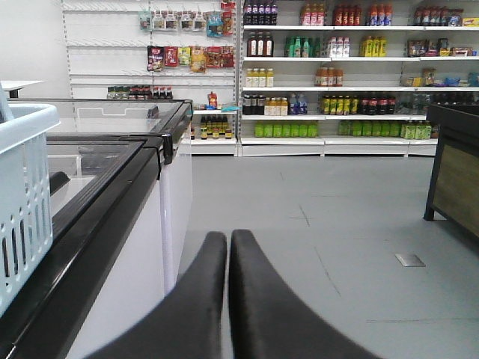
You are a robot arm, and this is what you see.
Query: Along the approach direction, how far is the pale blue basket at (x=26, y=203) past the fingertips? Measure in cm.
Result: 19.2 cm or so.
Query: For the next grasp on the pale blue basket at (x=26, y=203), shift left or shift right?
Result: That's left.
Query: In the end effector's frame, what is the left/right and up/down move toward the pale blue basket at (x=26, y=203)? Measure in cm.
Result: Move 17.4 cm left and 8.0 cm down.
